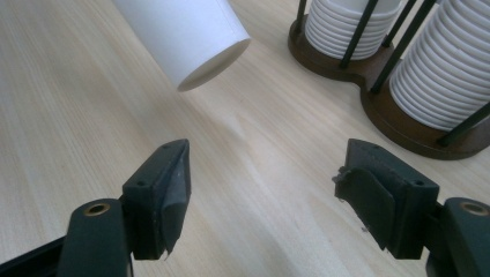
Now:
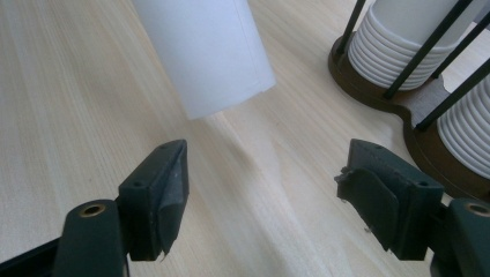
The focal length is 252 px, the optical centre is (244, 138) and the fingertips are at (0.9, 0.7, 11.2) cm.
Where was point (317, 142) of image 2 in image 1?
[280, 114]
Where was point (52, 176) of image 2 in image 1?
[24, 166]
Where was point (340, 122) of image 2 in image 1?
[301, 94]
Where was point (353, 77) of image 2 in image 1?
[310, 53]
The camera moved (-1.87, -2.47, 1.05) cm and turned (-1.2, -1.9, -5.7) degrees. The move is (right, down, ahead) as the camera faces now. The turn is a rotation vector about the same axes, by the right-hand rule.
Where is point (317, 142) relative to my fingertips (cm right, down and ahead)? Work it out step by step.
In image 1: (280, 114)
Lens distortion: small
With the camera's turn undone = (280, 114) rotated by (1.2, 1.9, 5.7) degrees = (291, 113)
Shift in y = 113 - 142 = -29 px
Pixels from centre = 113 - 138 = -25 px
Depth = (focal length * move down - pixels from centre * move ahead) / shift = (252 * (-2.47) - (-25) * 1.05) / (-29) = (-622.44 - (-26.25)) / (-29) = -596.19 / (-29) = 20.6 cm
Right of the camera = (x - centre x) * depth / focal length = (317 - 244) * 20.6 / 252 = 6.0 cm
Down from the camera = (y - centre y) * depth / focal length = (142 - 138) * 20.6 / 252 = 0.3 cm
Offset = (right, down, depth) - fingertips = (6.0, 0.3, 20.6) - (0.9, 0.7, 11.2) = (5.1, -0.4, 9.4) cm
Between the fingers? no
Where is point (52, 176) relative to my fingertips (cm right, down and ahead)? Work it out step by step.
In image 1: (24, 166)
Lens distortion: small
With the camera's turn undone = (24, 166) rotated by (1.2, 1.9, 5.7) degrees = (37, 139)
Shift in y = 139 - 176 = -37 px
Pixels from centre = 139 - 138 = 1 px
Depth = (focal length * move down - pixels from centre * move ahead) / shift = (252 * (-2.47) - 1 * 1.05) / (-37) = (-622.44 - 1.05) / (-37) = -623.49 / (-37) = 16.9 cm
Right of the camera = (x - centre x) * depth / focal length = (52 - 244) * 16.9 / 252 = -12.9 cm
Down from the camera = (y - centre y) * depth / focal length = (176 - 138) * 16.9 / 252 = 2.5 cm
Offset = (right, down, depth) - fingertips = (-12.9, 2.5, 16.9) - (0.9, 0.7, 11.2) = (-13.8, 1.8, 5.7) cm
Between the fingers? no
